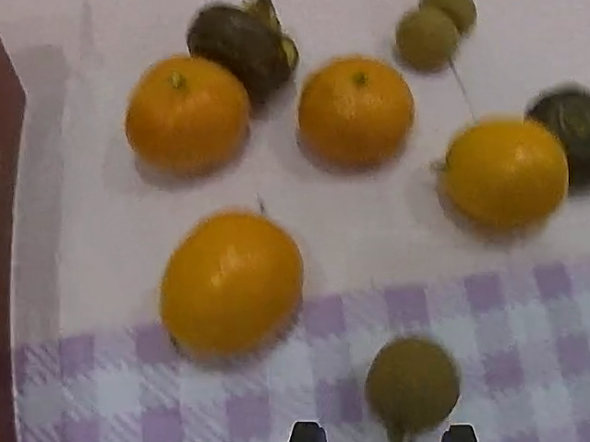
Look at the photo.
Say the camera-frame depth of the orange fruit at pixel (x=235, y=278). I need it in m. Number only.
0.140

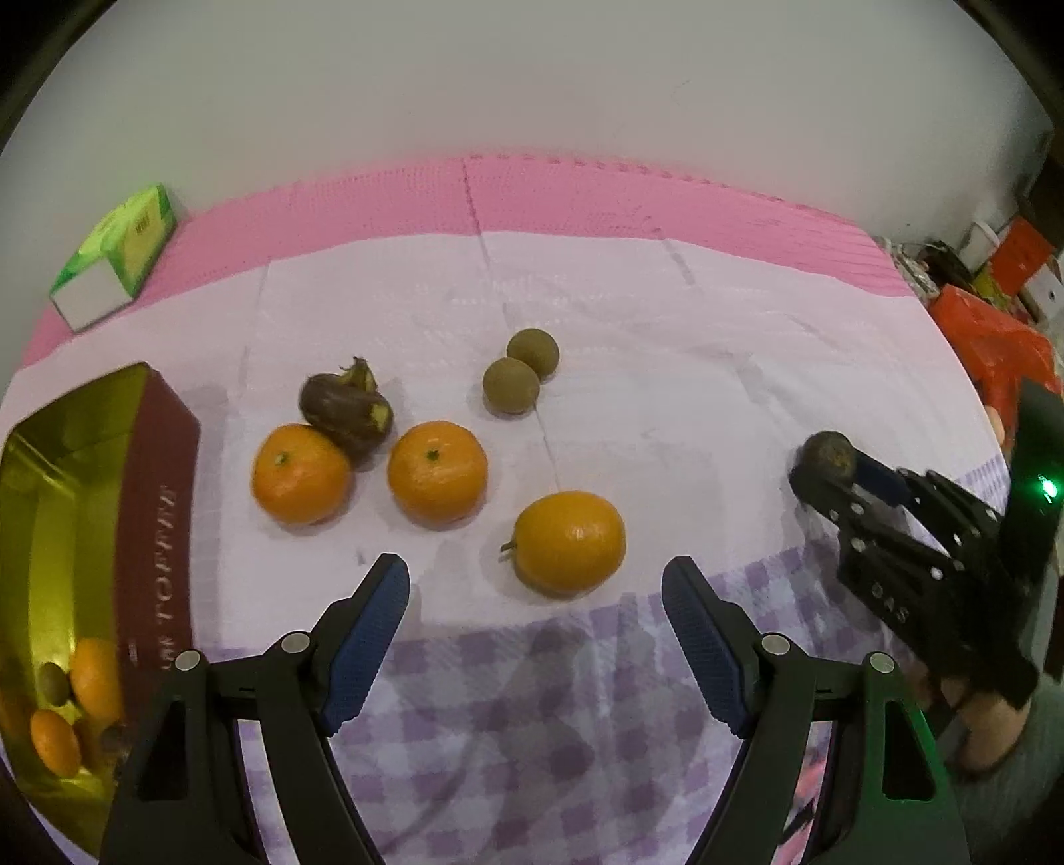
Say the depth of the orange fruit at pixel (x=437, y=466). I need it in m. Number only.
0.142

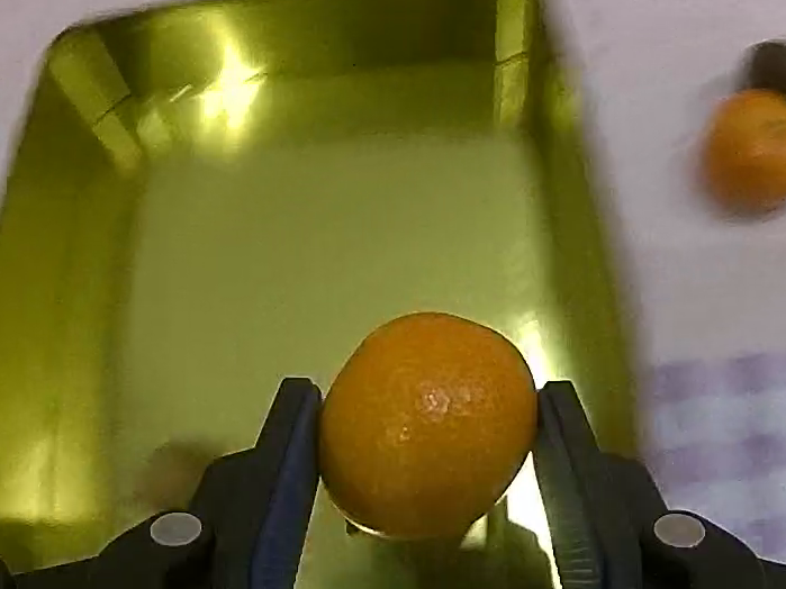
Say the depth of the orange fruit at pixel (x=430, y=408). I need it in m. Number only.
0.104

